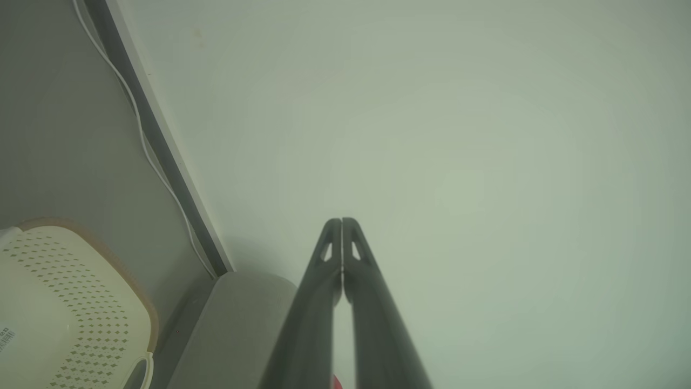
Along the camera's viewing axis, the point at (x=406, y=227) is 78 cm out.
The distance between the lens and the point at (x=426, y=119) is 60 cm.
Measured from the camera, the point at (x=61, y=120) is 45 cm away.
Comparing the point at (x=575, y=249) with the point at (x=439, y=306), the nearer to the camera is the point at (x=575, y=249).
